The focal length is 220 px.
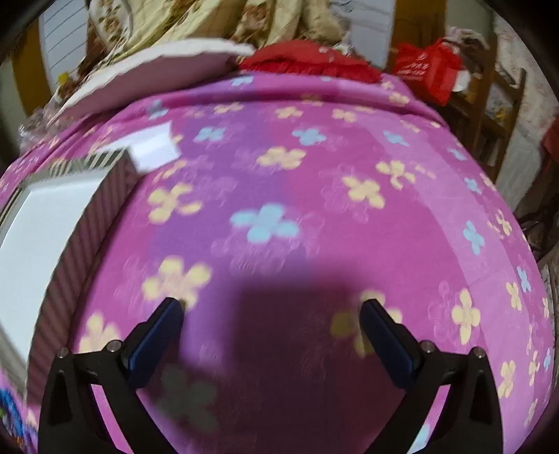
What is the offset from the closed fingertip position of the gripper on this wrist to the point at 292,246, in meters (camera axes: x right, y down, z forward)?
(0.013, -0.032, 0.002)

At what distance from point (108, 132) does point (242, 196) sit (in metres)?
0.329

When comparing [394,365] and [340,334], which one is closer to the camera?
[394,365]

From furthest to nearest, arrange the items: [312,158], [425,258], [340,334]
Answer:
[312,158] → [425,258] → [340,334]

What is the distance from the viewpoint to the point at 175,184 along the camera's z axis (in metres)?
0.170

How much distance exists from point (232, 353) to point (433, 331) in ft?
0.392

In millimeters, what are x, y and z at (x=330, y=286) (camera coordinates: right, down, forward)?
(35, 27, 116)

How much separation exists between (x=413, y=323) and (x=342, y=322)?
4.7 cm

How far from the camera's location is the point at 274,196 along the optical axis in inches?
6.16

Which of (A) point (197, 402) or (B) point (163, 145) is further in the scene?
(B) point (163, 145)

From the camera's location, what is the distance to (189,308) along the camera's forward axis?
11.0 cm

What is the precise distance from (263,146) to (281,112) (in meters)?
0.094

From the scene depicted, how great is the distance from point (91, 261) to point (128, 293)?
0.050 meters

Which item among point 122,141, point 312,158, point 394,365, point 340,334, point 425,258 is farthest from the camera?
point 122,141

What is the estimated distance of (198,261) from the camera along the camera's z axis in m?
0.127

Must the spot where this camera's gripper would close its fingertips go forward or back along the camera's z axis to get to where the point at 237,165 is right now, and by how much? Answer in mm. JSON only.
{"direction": "forward", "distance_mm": 51}

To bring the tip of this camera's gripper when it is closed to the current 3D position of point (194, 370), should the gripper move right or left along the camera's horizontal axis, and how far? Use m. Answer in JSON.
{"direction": "left", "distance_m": 0.040}

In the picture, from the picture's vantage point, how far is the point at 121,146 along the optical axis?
0.739 ft

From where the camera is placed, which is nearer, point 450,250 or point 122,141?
point 450,250

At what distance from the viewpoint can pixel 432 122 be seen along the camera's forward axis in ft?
0.875

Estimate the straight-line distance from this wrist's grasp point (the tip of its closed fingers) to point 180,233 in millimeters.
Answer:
76

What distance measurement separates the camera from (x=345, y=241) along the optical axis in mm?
132

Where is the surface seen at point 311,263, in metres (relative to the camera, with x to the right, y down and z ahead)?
(0.025, 0.014, 0.125)

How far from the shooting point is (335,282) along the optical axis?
11.7cm

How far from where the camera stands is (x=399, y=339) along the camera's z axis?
0.219 ft

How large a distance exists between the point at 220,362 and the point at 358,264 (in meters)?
0.097

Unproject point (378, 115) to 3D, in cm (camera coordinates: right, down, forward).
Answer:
(16.9, -19.1, 25.8)
